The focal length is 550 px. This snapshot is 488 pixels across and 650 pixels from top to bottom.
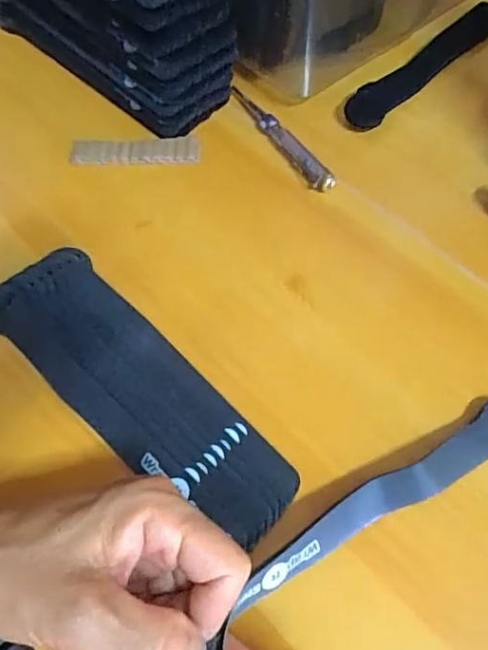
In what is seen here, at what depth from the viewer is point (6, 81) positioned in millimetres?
445

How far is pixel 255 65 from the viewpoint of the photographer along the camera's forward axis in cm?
40.3

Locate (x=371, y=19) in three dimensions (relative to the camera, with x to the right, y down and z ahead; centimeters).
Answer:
(11.0, -26.4, 45.5)

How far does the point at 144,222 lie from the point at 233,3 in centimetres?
15.2

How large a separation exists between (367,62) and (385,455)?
1.076 feet

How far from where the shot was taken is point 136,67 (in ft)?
1.227

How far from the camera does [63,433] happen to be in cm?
29.3

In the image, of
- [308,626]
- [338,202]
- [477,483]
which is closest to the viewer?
[308,626]

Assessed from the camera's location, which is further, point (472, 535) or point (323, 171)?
point (323, 171)

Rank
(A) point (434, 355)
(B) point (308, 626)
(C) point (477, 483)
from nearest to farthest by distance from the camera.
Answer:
(B) point (308, 626), (C) point (477, 483), (A) point (434, 355)

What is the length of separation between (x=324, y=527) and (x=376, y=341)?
113 millimetres

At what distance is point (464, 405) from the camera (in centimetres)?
29.5

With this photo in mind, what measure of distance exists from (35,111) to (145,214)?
0.146 metres

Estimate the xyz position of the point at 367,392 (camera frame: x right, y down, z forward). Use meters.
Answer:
(0.070, 0.038, 0.300)

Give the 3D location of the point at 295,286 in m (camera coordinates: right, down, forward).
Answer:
(0.032, -0.024, 0.332)

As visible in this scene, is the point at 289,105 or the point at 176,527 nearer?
the point at 176,527

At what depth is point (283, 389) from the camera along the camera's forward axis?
0.301 meters

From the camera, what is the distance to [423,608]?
248 mm

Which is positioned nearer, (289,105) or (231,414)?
(231,414)

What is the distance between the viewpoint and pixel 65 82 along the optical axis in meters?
0.436

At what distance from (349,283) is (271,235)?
0.060 metres

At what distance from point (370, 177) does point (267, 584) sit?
0.268 metres

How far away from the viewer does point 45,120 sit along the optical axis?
418mm
